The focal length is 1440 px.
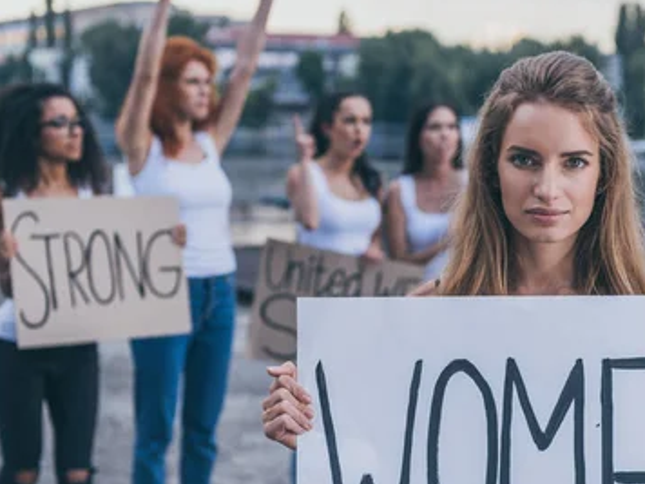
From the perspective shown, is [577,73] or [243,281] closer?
[577,73]

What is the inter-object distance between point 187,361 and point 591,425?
2825 mm

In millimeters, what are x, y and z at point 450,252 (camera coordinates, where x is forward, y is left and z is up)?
(2560, -227, -19)

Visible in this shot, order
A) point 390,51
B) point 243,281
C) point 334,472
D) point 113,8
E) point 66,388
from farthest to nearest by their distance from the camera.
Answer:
point 390,51
point 113,8
point 243,281
point 66,388
point 334,472

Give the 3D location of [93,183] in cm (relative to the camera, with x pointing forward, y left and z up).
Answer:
(478, 75, 19)

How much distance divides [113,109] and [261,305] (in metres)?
22.9

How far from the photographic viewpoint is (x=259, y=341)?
511cm

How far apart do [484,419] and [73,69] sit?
30.8 metres

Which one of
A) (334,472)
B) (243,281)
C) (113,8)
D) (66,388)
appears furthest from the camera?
(113,8)

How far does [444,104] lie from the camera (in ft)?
16.9

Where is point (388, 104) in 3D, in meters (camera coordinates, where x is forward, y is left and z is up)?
(35.74, -1.63, 3.40)

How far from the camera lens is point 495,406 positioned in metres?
2.29

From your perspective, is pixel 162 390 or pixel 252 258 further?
pixel 252 258

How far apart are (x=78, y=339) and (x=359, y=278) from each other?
108cm

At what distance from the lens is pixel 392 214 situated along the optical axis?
5062 mm

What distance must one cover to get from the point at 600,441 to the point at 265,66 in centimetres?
3710

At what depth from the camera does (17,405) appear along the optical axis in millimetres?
4325

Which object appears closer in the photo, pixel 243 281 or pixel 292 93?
pixel 243 281

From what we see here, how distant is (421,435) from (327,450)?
0.15 meters

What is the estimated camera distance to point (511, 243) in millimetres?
2484

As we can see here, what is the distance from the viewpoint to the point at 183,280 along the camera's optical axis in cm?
476

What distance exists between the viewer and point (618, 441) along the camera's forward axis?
226cm

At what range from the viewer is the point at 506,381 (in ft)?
7.53
